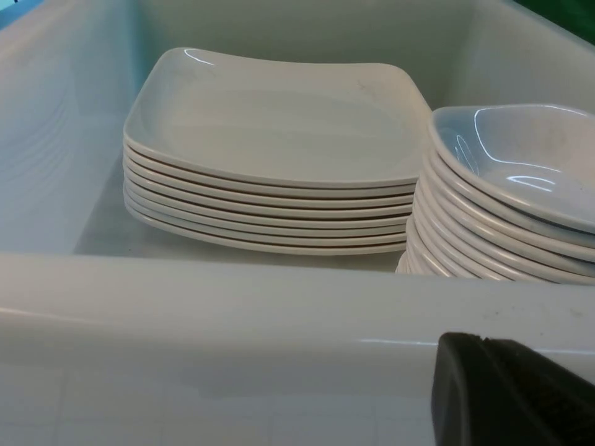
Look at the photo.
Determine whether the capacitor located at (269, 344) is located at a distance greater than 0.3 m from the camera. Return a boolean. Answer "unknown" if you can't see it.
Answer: unknown
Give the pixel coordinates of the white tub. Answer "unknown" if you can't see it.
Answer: (186, 322)
